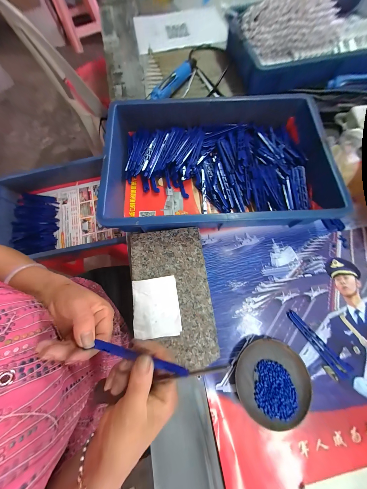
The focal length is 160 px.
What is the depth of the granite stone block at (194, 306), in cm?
29.3
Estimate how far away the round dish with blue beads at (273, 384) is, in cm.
25.7
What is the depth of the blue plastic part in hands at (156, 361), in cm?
17.4
